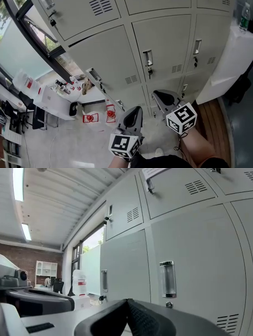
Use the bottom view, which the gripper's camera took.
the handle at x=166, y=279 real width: 47 mm.
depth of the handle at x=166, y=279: 238 mm.
